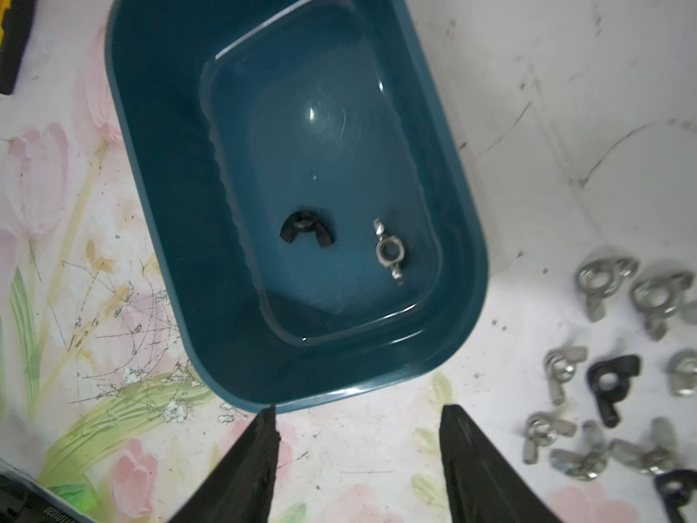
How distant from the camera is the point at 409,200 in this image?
19.2cm

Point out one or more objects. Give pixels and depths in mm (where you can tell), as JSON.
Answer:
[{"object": "silver nut", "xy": [389, 251], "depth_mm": 197}, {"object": "box", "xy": [470, 271]}, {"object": "black nut", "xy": [304, 217], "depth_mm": 208}]

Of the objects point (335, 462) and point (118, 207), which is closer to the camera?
point (335, 462)

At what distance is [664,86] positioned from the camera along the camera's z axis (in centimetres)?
15.6

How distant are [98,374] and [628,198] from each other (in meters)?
0.42

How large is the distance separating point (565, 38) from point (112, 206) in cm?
35.8

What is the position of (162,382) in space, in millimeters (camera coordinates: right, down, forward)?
(-158, 95, 256)

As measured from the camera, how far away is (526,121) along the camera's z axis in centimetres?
17.5

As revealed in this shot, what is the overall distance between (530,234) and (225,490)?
7.42 inches

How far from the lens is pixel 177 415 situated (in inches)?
9.99

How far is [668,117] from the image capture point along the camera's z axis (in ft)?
0.51

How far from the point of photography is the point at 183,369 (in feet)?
0.82

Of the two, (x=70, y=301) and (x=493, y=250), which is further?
(x=70, y=301)

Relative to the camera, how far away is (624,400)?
0.17 metres

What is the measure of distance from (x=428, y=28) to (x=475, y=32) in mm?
30

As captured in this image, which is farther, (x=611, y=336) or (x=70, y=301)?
(x=70, y=301)

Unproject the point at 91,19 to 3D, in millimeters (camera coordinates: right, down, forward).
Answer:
(-227, -199, 262)

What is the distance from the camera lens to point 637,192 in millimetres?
161
